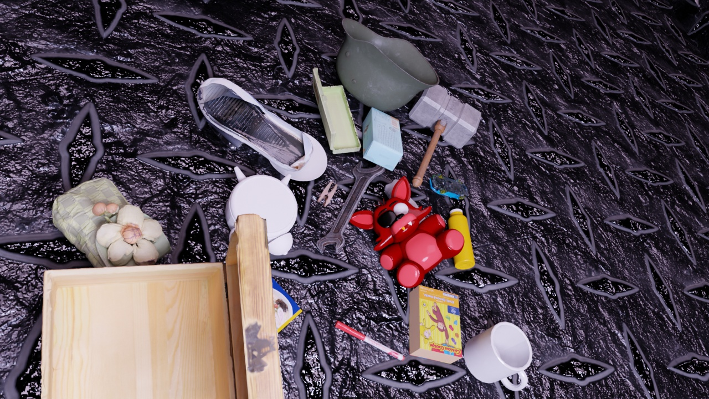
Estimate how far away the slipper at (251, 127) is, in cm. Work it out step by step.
Edges: (198, 89), (305, 152)
Physical size across the line of sight ≈ 25.2 cm
Size in the image = √((305 − 198)² + (152 − 89)²) = 124 px
Focal length ≈ 510 px
Distance from the camera = focal length × physical size / size in the image = 510 × 25.2 / 124 = 103.6 cm
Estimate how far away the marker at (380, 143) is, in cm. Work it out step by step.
Edges: (383, 127), (383, 167)
Physical size across the line of sight ≈ 9.5 cm
Size in the image = 167 − 127 = 40 px
Distance from the camera = focal length × physical size / size in the image = 510 × 9.5 / 40 = 121.1 cm
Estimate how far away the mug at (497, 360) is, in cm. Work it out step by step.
Edges: (507, 321), (507, 388)
Physical size across the line of sight ≈ 12.6 cm
Size in the image = 388 − 321 = 67 px
Distance from the camera = focal length × physical size / size in the image = 510 × 12.6 / 67 = 95.9 cm
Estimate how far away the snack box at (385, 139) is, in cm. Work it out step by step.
Edges: (383, 112), (383, 167)
Physical size across the line of sight ≈ 12.5 cm
Size in the image = 167 − 112 = 55 px
Distance from the camera = focal length × physical size / size in the image = 510 × 12.5 / 55 = 115.9 cm
